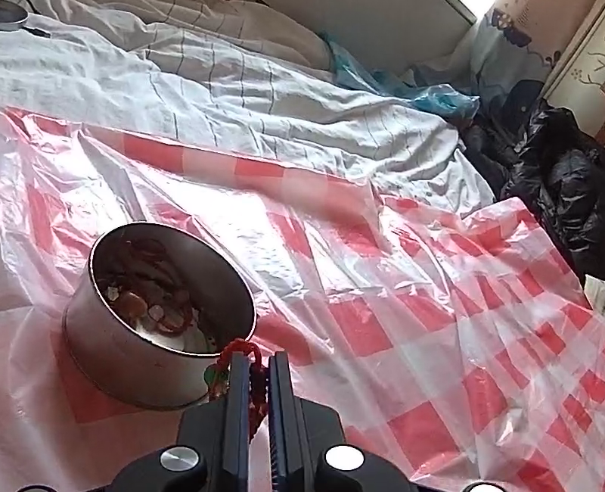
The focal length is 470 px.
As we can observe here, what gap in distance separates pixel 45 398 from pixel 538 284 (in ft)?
2.726

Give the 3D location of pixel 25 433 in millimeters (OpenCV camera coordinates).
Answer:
(-118, 82, 164)

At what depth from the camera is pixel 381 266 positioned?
0.500 meters

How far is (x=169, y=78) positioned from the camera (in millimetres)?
614

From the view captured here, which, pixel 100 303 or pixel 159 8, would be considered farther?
pixel 159 8

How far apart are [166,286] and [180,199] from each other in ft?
0.382

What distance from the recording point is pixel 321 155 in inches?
26.70

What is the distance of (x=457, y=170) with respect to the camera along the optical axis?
1.029 meters

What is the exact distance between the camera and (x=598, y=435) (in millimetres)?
505

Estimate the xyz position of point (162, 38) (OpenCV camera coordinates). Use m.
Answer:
(-0.221, -0.340, 0.685)

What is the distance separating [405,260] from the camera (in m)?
0.546

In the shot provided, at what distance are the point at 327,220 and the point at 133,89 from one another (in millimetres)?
283

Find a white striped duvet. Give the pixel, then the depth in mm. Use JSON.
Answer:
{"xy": [102, 59], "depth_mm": 528}

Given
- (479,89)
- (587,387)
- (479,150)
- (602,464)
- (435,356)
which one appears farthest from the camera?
(479,89)

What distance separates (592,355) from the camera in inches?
25.59

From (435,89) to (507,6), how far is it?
0.411 meters

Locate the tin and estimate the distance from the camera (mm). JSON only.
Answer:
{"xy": [133, 362], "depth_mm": 205}

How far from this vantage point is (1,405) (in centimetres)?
16.5

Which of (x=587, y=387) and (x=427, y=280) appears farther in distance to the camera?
(x=587, y=387)
